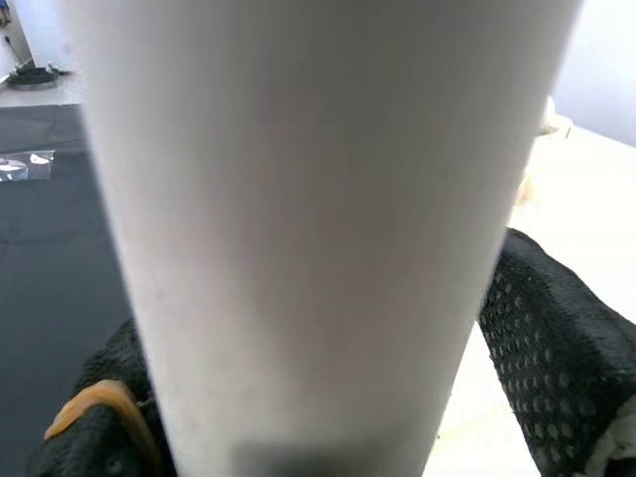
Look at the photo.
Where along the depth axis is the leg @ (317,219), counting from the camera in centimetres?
Roughly 4.8 cm.
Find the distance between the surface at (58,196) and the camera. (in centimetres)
Roughly 36.2 cm.
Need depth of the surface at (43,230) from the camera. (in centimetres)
Roughly 32.0 cm.
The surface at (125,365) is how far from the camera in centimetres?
Roughly 6.3 cm.
